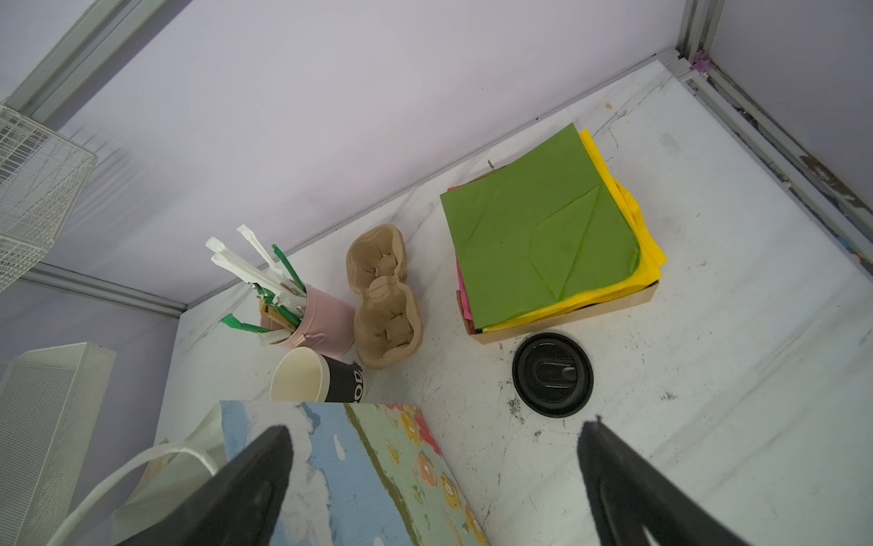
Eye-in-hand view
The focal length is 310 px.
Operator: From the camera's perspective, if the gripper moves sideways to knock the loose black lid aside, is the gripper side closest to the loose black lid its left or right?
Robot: Right.
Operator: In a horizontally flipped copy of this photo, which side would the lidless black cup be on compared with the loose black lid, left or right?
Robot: Right.
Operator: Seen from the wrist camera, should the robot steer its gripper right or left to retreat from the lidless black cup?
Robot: Right.
